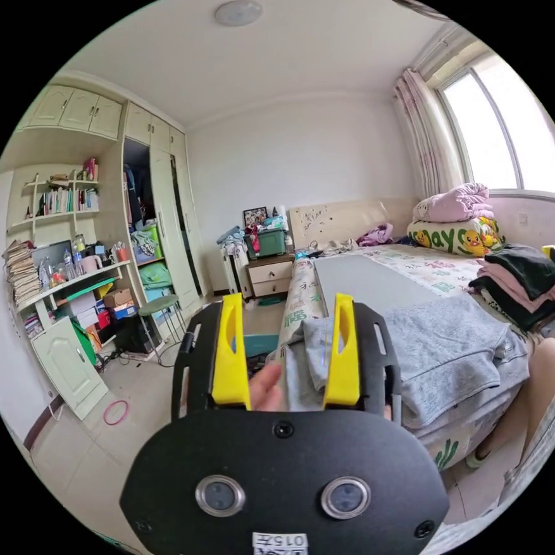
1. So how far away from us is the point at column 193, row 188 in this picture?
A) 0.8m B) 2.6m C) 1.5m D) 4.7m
B
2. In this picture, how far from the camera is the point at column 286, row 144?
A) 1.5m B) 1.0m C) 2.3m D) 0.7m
C
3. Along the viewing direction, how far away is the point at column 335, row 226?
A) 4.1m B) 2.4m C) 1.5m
B
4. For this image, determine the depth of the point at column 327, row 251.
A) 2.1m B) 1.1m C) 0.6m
A
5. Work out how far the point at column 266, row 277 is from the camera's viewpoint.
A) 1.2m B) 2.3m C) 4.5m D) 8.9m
B
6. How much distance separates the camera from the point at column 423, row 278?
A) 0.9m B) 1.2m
A
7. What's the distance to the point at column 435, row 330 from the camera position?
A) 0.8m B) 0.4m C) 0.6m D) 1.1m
B
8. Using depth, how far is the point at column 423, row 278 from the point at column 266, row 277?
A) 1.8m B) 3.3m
A
